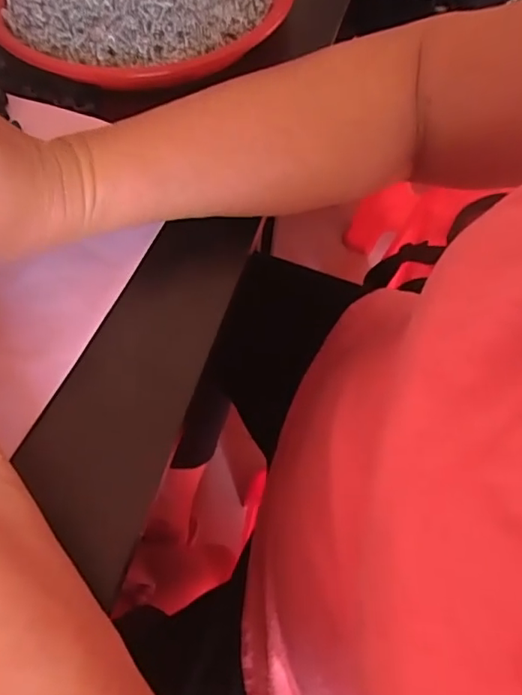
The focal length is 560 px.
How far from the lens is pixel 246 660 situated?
0.40 m

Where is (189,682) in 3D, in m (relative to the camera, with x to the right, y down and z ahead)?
(-0.052, 0.230, 0.402)

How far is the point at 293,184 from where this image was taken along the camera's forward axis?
1.033 ft

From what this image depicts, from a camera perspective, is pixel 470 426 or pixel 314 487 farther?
pixel 314 487

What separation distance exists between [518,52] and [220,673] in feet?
1.38

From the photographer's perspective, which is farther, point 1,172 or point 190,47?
point 190,47

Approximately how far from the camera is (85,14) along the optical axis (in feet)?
1.32

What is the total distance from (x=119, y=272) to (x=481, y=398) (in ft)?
0.64

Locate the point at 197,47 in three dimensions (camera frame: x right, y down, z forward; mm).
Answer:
(-48, -223, 399)

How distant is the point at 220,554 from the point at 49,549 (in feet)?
2.27

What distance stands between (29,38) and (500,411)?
40.2 cm

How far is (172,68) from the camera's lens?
1.199ft

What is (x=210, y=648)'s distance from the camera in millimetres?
428

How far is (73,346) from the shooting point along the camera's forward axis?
29.0cm

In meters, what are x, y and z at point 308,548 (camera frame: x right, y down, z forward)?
(0.024, 0.108, 0.317)

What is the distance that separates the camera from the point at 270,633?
0.37 meters

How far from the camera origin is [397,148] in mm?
317

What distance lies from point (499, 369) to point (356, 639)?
113mm

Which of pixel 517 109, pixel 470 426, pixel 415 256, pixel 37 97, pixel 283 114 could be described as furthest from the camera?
pixel 415 256

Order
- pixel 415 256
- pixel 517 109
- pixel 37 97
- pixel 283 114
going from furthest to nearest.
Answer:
1. pixel 415 256
2. pixel 37 97
3. pixel 283 114
4. pixel 517 109

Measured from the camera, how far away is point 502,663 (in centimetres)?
16.9

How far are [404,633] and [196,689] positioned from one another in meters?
0.27

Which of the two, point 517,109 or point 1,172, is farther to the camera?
point 517,109
